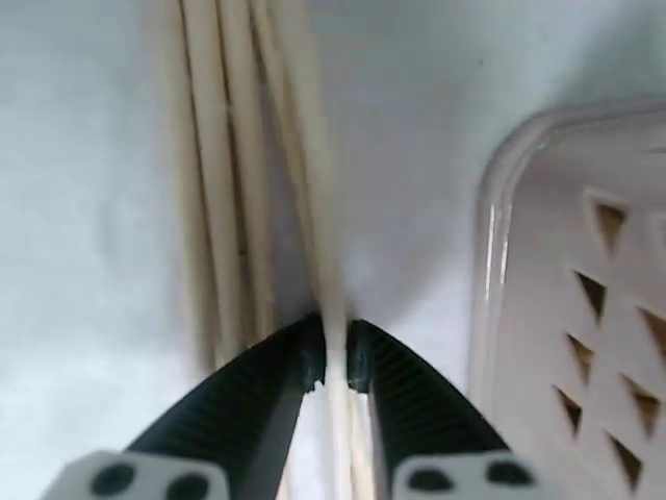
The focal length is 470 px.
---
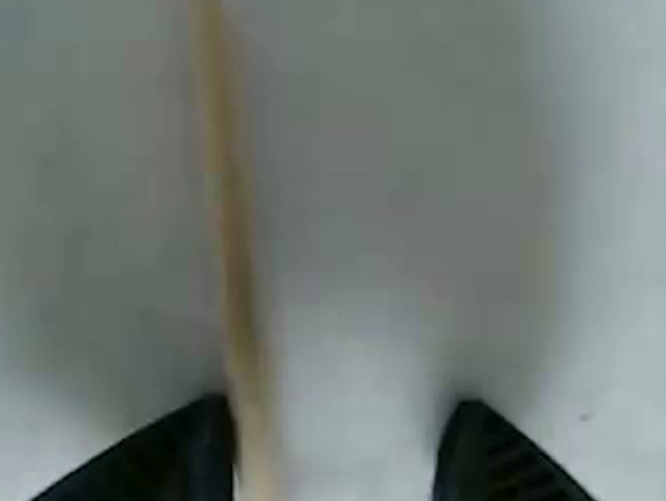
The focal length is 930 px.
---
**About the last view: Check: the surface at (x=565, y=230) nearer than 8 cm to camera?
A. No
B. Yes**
A.

